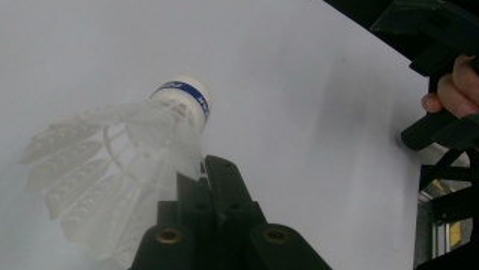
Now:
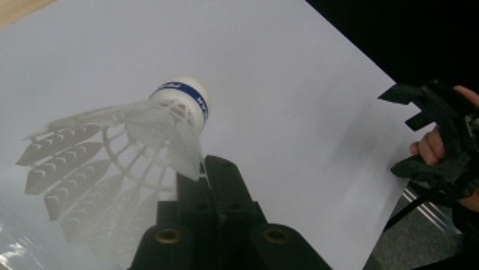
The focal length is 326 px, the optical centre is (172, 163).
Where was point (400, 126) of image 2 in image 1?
[388, 82]
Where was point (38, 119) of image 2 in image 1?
out of view
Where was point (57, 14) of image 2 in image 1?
out of view
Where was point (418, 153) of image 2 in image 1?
[441, 108]
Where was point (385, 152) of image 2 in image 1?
[381, 119]
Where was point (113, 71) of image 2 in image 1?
out of view
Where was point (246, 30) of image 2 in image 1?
out of view
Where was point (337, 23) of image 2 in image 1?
out of view
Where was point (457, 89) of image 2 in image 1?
out of view
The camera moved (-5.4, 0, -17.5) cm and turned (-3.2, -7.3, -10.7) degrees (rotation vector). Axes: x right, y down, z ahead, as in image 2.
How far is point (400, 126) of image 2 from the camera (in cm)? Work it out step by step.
Match in image 1: (388, 82)
Lens distortion: small
With the camera's turn undone = (388, 82) rotated by (3.2, 7.3, 10.7) degrees = (472, 104)
Parallax in x = 472 - 400 = 72 px
Pixels from centre = 472 - 172 = 300 px
Depth = (focal length * move right - pixels from centre * move ahead) / parallax = (326 * (-5.4) - 300 * (-17.5)) / 72 = (-1760.4 - (-5250)) / 72 = 3489.6 / 72 = 48.5 cm
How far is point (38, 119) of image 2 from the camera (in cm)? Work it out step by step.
Match in image 1: out of view, so can't triangulate
Depth ≈ 34.0 cm
